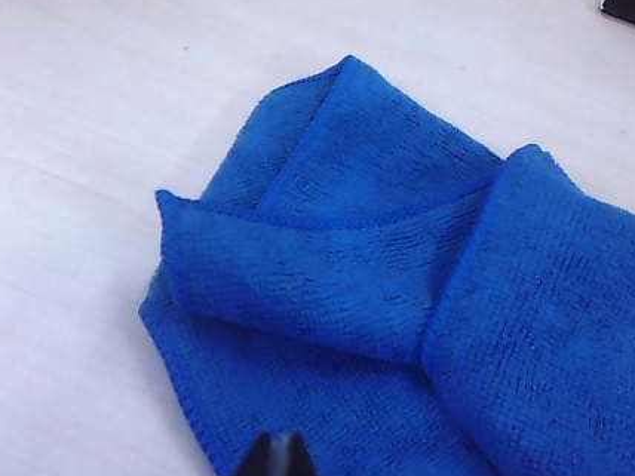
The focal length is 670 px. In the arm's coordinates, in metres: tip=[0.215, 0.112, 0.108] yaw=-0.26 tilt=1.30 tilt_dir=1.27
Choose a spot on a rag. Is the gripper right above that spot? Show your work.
Rag: pixel (479, 328)
Where the gripper would land: below the picture
Offset right in the picture ≈ 0.054 m
Offset up in the picture ≈ 0.057 m
Picture right, in the arm's axes = (cos(yaw), sin(yaw)) = (cos(-0.26), sin(-0.26)) = (0.966, -0.257)
Picture up, in the arm's axes = (-sin(yaw), cos(yaw)) = (0.257, 0.966)
Move = offset right × picture right + offset up × picture up = 0.054 × (0.966, -0.257) + 0.057 × (0.257, 0.966) = (0.067, 0.041) m
Target = tip + move = (0.215, 0.112) + (0.067, 0.041) = (0.282, 0.153) m
Distance to move = √(0.067² + 0.041²) = 0.079 m
Lined up (within 0.02 m)? 0.079 ≥ 0.02, so no
